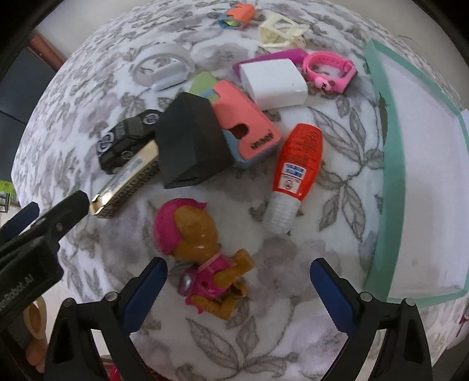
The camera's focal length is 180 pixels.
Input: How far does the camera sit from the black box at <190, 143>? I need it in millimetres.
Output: It's about 87 mm away.
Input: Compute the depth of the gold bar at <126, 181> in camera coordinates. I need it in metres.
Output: Approximately 0.114 m.
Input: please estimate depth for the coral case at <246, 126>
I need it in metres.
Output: The camera is 0.111 m from the coral case at <246, 126>.
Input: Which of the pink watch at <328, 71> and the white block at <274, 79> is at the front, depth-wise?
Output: The white block.
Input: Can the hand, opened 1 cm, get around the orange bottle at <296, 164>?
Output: no
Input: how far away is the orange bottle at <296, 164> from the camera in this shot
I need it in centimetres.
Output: Looks like 10.5 cm.
